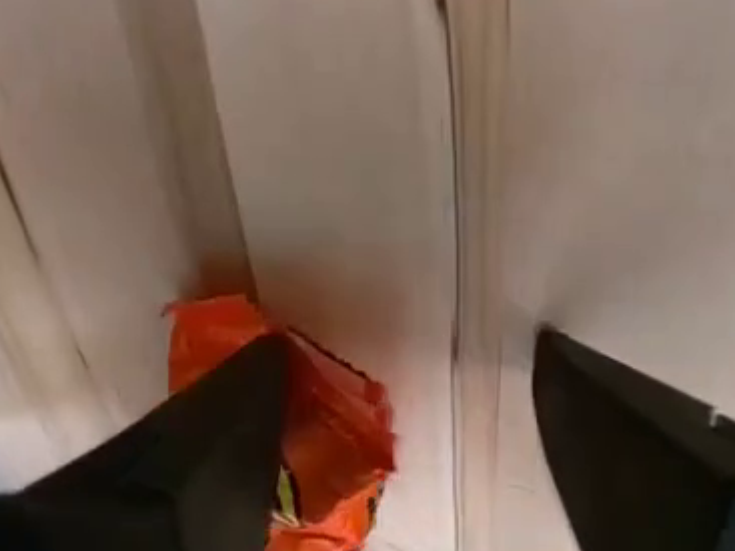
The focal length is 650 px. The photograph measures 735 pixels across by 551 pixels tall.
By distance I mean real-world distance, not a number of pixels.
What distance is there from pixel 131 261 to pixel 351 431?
0.050 m

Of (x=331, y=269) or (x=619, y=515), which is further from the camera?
(x=331, y=269)

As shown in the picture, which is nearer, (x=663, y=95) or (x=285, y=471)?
(x=663, y=95)

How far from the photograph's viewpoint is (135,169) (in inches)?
4.20

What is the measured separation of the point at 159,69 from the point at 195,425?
5.4 centimetres

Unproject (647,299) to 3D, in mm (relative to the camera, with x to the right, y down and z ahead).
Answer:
(43, 4, 100)

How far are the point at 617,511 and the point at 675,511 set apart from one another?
0.013m

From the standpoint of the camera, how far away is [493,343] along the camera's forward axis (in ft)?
0.364

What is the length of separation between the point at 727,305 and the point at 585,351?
2.2 centimetres

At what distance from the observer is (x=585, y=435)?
3.43 inches

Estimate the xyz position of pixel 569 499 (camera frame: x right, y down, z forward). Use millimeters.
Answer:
(29, 32, 94)

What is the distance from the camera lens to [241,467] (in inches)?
3.03

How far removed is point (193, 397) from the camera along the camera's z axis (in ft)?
0.260

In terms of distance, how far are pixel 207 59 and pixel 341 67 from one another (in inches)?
0.79

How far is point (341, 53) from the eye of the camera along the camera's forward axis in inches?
3.47

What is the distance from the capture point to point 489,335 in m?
0.110

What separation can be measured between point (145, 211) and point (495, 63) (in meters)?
0.064

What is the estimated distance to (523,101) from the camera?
0.284ft

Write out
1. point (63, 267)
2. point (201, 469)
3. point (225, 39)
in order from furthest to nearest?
point (63, 267)
point (225, 39)
point (201, 469)

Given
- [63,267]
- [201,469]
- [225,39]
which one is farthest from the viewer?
[63,267]

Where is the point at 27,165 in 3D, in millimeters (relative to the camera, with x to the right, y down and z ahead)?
(-59, -19, 111)

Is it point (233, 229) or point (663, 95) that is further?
point (233, 229)

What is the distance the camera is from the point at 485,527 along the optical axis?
0.139 meters
